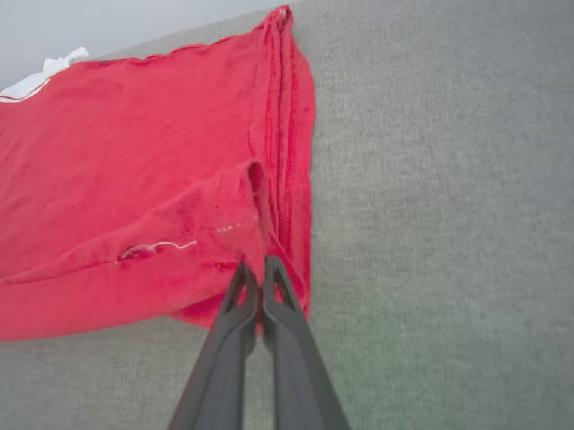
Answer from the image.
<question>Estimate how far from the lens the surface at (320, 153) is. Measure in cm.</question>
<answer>20.0 cm.</answer>
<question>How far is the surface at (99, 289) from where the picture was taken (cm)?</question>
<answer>17.0 cm.</answer>
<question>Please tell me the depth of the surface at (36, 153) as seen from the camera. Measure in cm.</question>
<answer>25.7 cm.</answer>
